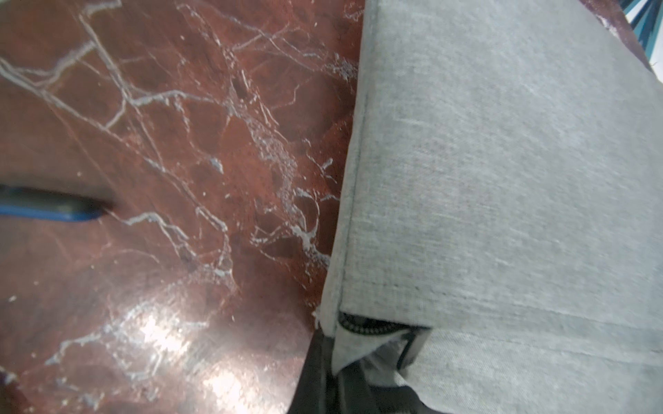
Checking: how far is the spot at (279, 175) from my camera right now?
0.142 m
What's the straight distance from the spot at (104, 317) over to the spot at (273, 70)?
0.154 m
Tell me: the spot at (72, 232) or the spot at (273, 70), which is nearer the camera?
the spot at (72, 232)
